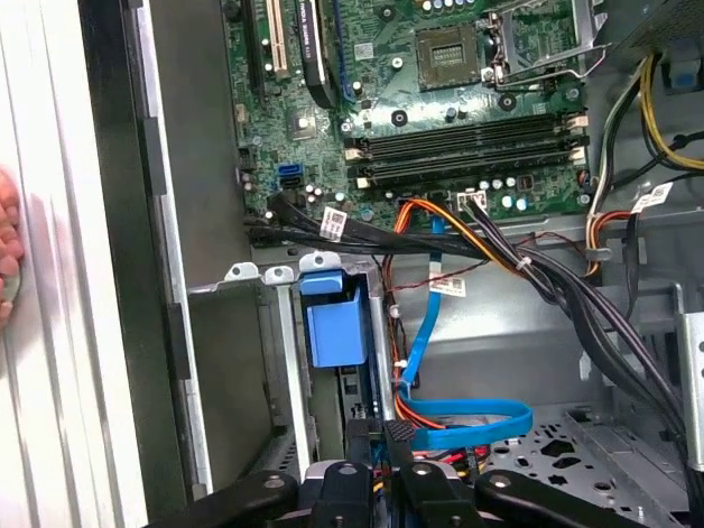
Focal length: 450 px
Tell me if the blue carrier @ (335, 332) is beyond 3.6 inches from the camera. yes
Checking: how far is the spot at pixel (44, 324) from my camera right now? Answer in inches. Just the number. 15
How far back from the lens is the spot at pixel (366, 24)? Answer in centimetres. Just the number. 32
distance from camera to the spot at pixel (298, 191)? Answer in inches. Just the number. 13
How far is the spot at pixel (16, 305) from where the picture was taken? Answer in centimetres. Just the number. 38
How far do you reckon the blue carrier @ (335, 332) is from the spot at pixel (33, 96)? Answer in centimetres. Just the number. 36
